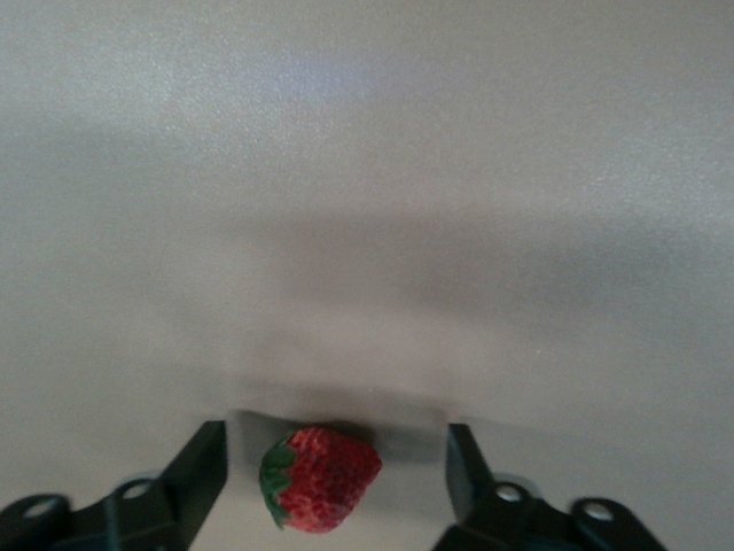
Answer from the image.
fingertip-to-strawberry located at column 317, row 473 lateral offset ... 0.6 cm left
